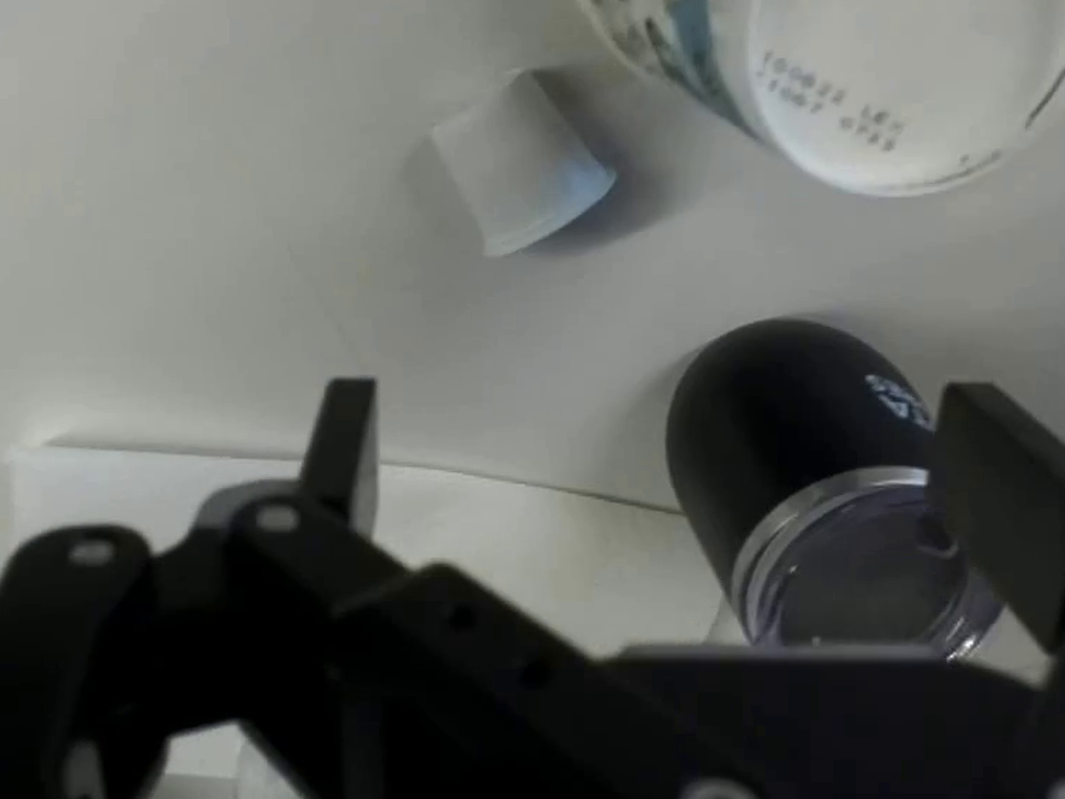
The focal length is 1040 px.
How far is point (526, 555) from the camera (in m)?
0.438
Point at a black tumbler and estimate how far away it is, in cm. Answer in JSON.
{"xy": [796, 413], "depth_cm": 33.2}
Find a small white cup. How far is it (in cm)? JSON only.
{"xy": [526, 173], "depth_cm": 31.9}
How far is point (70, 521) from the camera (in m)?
0.417
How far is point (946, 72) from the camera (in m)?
0.190
